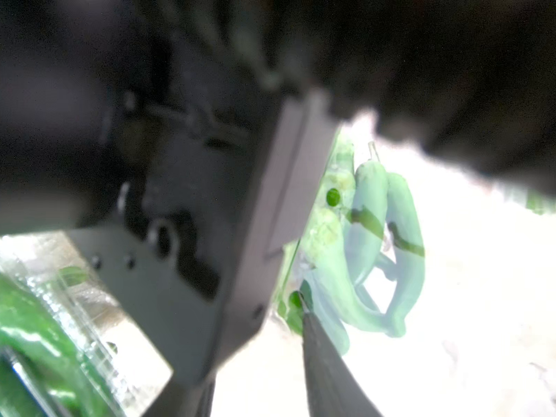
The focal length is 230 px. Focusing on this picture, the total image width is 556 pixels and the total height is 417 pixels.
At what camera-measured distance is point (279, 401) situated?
0.160m

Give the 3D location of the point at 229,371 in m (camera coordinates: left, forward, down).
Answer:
(0.032, 0.153, 0.099)

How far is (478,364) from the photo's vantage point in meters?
0.204

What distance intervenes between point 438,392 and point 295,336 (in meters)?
0.122

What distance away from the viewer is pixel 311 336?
3.32 inches

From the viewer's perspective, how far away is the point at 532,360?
0.218 metres

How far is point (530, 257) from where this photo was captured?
9.10 inches

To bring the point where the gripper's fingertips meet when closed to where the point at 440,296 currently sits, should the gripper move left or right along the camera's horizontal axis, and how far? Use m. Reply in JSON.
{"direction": "right", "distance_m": 0.137}

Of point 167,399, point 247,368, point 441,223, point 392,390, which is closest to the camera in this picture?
point 167,399

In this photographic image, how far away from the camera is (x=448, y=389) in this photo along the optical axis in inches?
7.66

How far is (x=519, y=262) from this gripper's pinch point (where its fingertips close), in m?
0.256

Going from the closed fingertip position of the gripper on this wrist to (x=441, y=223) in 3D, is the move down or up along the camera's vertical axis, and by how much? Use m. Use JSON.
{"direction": "up", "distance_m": 0.036}

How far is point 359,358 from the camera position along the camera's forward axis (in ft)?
0.584

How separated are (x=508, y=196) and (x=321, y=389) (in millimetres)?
263

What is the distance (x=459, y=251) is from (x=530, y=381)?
0.113 meters

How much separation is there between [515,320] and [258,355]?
22.2 cm

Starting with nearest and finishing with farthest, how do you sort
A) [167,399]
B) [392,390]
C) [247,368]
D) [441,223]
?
[167,399] → [247,368] → [392,390] → [441,223]

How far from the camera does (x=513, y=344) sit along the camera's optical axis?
0.215m

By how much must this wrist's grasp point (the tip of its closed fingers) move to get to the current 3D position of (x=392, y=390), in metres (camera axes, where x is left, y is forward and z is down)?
(-0.090, 0.086, 0.077)

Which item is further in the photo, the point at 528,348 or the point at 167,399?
the point at 528,348

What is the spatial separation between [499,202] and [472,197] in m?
0.030

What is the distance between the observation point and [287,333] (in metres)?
0.166

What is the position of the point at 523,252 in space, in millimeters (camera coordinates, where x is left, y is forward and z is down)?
(-219, 230, 36)

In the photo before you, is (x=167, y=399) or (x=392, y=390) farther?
(x=392, y=390)

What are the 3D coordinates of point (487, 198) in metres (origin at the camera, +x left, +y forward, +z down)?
(-0.188, 0.226, -0.009)
